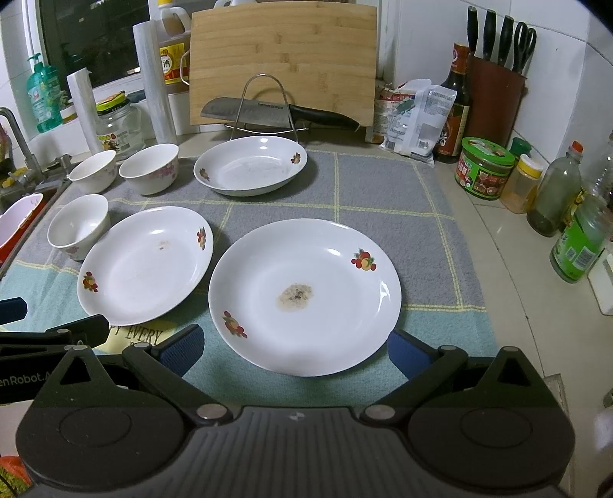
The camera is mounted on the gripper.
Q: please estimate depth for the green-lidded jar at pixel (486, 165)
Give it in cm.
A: Approximately 36.5 centimeters
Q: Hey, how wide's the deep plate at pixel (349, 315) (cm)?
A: Approximately 17.8 centimeters
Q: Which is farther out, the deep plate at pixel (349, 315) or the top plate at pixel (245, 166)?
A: The top plate
